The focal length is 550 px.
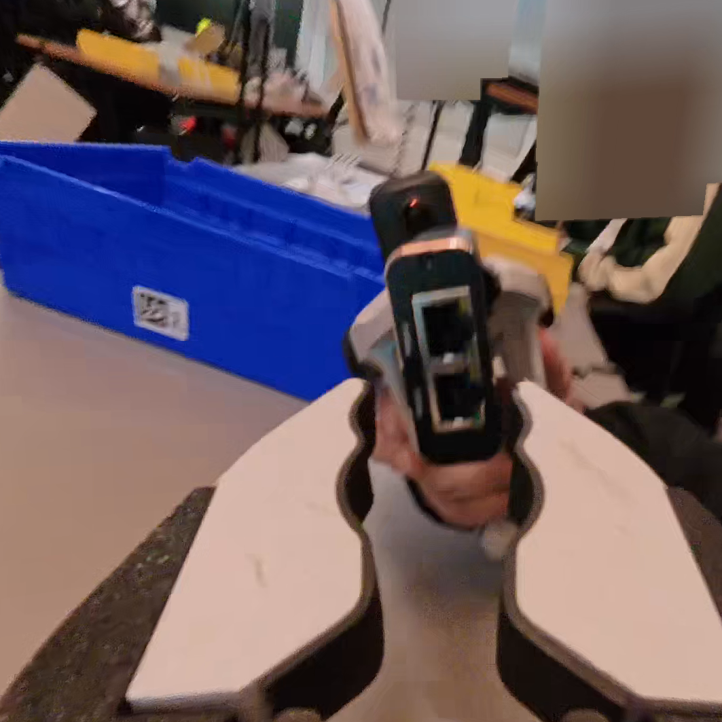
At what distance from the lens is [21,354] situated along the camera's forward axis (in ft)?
1.296

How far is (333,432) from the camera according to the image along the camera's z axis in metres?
0.107

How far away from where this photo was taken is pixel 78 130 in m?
3.217

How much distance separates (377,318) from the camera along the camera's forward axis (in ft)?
0.586

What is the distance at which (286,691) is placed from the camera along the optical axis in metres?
0.061

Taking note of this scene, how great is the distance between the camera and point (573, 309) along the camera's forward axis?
35.41 inches

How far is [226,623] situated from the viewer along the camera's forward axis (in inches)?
2.73

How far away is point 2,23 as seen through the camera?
3.451m

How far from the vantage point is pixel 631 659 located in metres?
0.057
